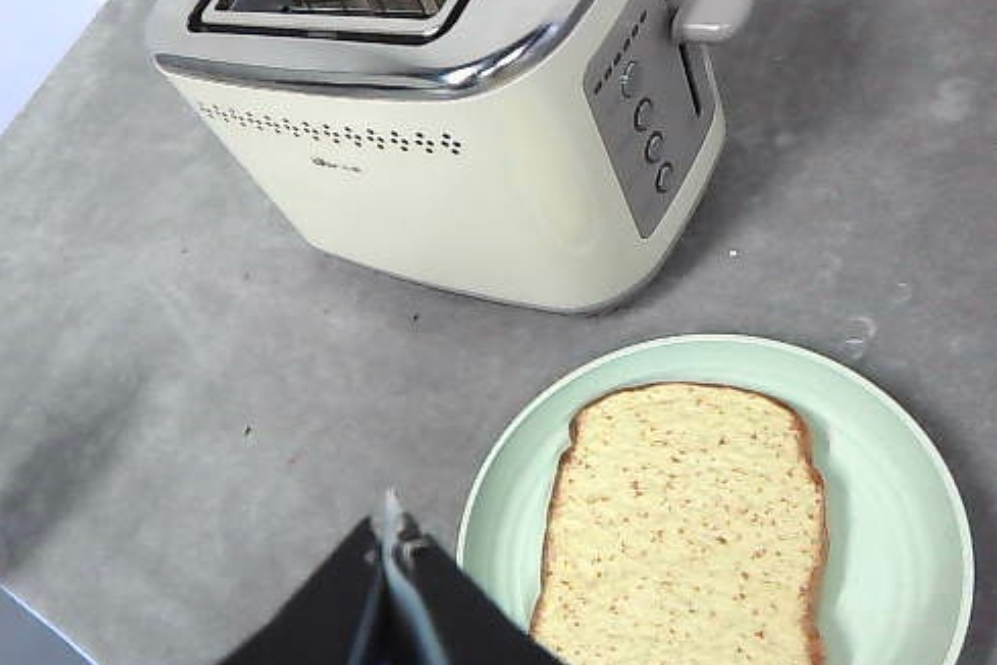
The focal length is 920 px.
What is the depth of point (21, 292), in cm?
73.0
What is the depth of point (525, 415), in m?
0.444
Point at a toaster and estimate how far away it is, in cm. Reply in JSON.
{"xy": [476, 111], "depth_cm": 36.2}
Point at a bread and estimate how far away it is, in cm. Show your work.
Position in the image: (684, 559)
Edge pixels: (543, 552), (824, 552)
Apparent size = 824 - 543 = 281 px
True size: about 11.2 cm
Distance = focal length * true size / apparent size = 920 * 11.2 / 281 = 36.7 cm
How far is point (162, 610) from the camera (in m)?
0.508
